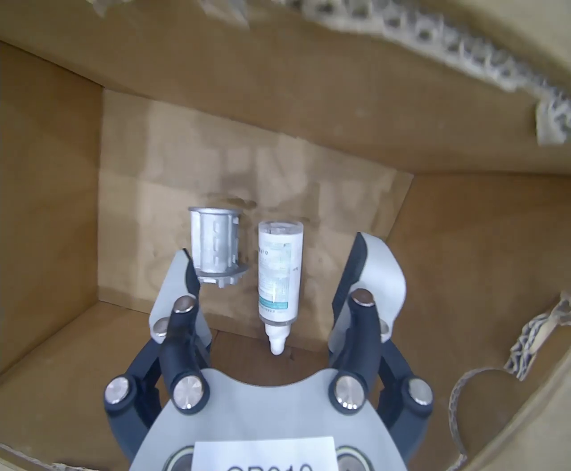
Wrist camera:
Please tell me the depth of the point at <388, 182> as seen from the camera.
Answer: The z-distance from the camera to the point at <388, 182> is 0.202 meters.
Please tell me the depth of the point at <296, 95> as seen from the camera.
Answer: The z-distance from the camera to the point at <296, 95> is 0.098 meters.
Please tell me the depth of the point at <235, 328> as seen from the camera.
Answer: The z-distance from the camera to the point at <235, 328> is 0.241 meters.
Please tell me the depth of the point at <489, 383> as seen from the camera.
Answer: The z-distance from the camera to the point at <489, 383> is 0.100 meters.
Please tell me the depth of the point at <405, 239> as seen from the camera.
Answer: The z-distance from the camera to the point at <405, 239> is 0.195 meters.
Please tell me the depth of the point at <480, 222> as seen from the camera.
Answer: The z-distance from the camera to the point at <480, 222> is 0.128 meters.
